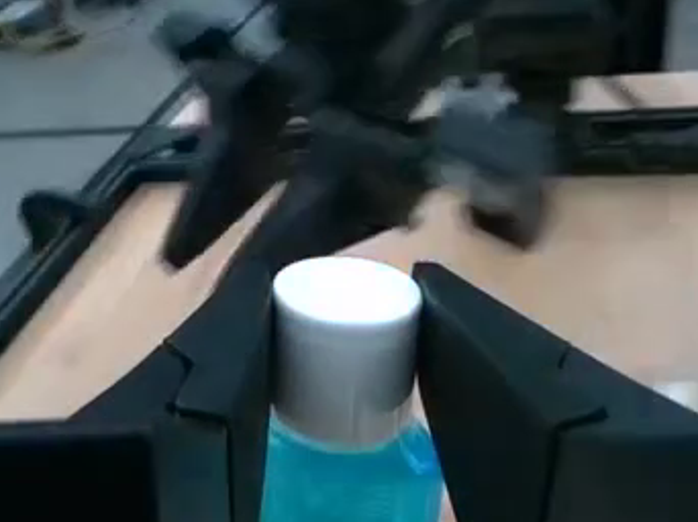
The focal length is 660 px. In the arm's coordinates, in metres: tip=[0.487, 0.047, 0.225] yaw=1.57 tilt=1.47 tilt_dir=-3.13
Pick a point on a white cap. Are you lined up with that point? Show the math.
White cap: pixel (343, 327)
Going straight down, the gripper lands at: (343, 286)
Gap right in the image ≈ -0.001 m
Gap up in the image ≈ -0.019 m
Image right, in the arm's axes = (cos(yaw), sin(yaw)) = (cos(1.57), sin(1.57)) = (0.001, 1.000)
Image up, in the arm's axes = (-sin(yaw), cos(yaw)) = (-1.000, 0.001)
Move = gap right * image right + gap up * image up = -0.001 * (0.001, 1.000) + (-0.019) * (-1.000, 0.001) = (0.019, -0.001) m
Target = tip + move = (0.487, 0.047) + (0.019, -0.001) = (0.506, 0.046) m
Distance to move = sqrt(0.019^2 + (-0.001)^2) = 0.019 m
Lined up (within 0.02 m)? 0.019 < 0.02, so yes
